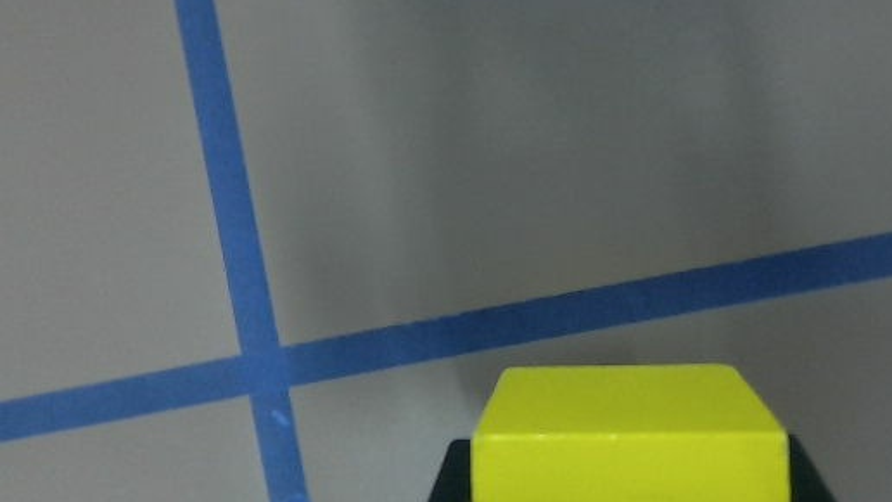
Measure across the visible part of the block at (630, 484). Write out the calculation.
Real span ~ 4.9 cm
Opposite edges: (472, 484), (789, 484)
Span in pixels = 789 - 472 = 317 px
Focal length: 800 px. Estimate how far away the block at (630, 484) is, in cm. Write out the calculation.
Distance = focal length * real span / span in pixels = 800 * 4.9 / 317 = 12.4 cm
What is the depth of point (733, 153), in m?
0.19
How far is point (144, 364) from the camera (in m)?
0.20
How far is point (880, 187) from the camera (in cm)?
18.3
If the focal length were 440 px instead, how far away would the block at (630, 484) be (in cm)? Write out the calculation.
Distance = focal length * real span / span in pixels = 440 * 4.9 / 317 = 6.8 cm
